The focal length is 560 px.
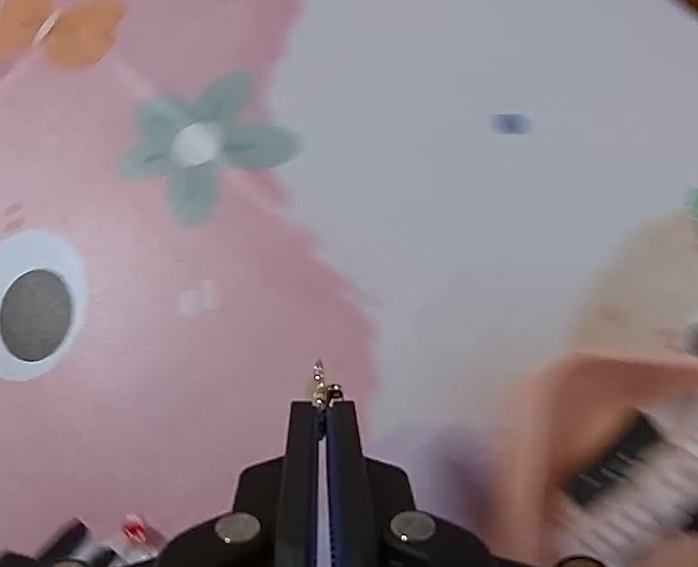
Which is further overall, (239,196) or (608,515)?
(239,196)

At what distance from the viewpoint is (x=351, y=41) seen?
0.789ft

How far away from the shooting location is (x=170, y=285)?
213 millimetres

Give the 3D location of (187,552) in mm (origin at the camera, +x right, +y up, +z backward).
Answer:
(-23, -39, -71)

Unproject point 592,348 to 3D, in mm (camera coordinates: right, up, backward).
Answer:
(95, -25, -199)

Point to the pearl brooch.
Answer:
(322,389)

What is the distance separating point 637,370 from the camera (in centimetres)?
15.8

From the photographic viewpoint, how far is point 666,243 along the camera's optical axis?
208 millimetres

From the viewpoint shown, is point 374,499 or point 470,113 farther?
point 470,113

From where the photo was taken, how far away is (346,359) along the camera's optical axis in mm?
203

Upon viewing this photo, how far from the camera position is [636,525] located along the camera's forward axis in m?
0.18

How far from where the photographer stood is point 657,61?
233 mm

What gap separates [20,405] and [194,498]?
0.291ft

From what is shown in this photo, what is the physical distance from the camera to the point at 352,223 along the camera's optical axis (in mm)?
217

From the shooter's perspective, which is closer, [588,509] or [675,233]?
[588,509]

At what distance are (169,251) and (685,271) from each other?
0.22m

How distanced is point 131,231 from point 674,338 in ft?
0.76

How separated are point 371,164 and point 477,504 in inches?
5.49
